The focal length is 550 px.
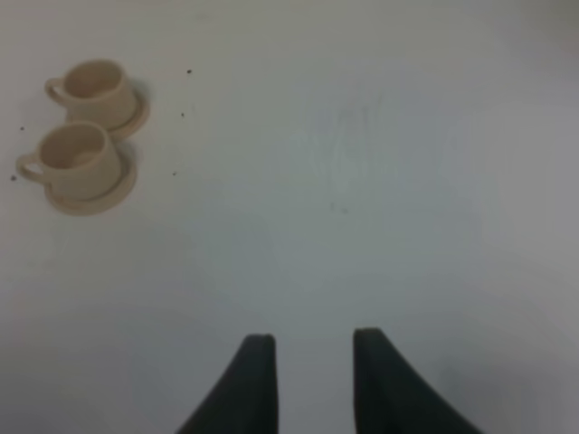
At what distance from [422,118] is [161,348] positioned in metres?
0.297

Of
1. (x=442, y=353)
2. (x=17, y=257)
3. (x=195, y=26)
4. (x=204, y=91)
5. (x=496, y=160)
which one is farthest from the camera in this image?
(x=195, y=26)

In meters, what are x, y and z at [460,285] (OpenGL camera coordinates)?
(0.121, -0.049, -0.398)

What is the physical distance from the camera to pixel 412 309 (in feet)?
1.268

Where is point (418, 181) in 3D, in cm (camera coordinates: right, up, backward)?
(10.4, 3.0, -45.4)

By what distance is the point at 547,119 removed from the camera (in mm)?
495

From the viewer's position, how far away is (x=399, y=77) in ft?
1.731

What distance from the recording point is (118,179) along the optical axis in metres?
0.451

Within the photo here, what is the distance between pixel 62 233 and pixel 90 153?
2.87 inches

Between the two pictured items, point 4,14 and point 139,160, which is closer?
point 139,160

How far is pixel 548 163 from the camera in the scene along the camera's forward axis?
46.5cm

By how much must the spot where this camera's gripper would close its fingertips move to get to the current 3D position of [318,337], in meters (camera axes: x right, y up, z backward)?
(0.016, -0.052, -0.254)

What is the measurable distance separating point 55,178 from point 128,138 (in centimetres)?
8.6

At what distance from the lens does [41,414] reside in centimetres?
8.7

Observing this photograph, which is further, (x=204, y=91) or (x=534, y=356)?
(x=204, y=91)

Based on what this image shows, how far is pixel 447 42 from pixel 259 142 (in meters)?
0.229

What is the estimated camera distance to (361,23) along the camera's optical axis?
57.6 cm

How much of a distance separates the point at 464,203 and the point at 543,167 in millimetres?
81

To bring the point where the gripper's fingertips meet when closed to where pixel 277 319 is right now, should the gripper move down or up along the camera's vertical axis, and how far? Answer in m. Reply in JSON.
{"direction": "down", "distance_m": 0.041}

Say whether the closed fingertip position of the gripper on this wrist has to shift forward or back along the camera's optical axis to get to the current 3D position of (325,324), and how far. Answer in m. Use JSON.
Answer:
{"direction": "forward", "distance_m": 0.260}

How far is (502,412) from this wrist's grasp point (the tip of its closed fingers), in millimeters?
42

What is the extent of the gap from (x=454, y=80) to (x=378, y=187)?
0.154 meters

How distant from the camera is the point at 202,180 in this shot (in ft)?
1.492

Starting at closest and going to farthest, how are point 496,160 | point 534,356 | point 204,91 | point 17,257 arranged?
point 534,356 → point 17,257 → point 496,160 → point 204,91

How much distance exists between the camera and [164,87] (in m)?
0.520

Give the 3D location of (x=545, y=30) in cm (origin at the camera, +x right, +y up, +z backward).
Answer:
(26.0, 19.2, -56.9)

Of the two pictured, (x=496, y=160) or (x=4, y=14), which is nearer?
(x=496, y=160)
